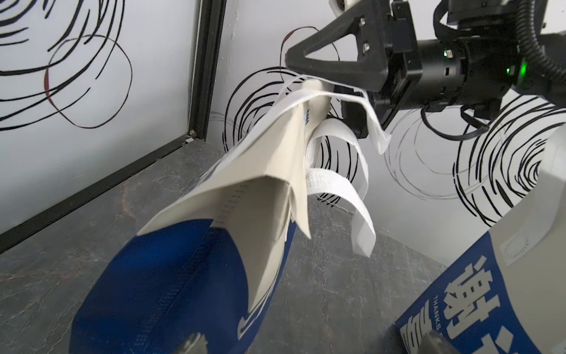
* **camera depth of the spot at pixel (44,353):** 9.9 inches
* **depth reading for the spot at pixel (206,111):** 24.2 inches
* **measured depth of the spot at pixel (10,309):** 10.7 inches
